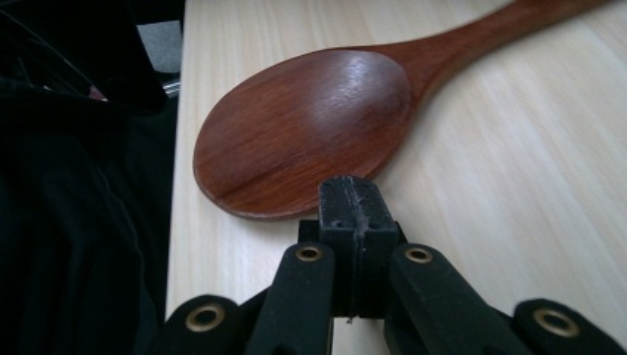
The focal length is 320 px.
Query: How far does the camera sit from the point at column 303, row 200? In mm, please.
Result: In this image, the depth of the point at column 303, row 200 is roughly 96mm.
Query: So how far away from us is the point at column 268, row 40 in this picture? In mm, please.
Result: In this image, the depth of the point at column 268, row 40 is roughly 173mm.
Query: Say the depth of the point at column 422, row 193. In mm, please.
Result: The distance between the lens and the point at column 422, row 193 is 116mm.
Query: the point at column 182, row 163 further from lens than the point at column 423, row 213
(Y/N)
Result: Y
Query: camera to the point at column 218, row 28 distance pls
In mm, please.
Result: The distance from the camera to the point at column 218, row 28 is 188mm.
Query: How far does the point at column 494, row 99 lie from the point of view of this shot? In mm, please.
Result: From where the picture was taken, the point at column 494, row 99 is about 127mm away.
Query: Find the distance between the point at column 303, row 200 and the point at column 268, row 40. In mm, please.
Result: Between the point at column 303, row 200 and the point at column 268, row 40, the distance is 113mm.
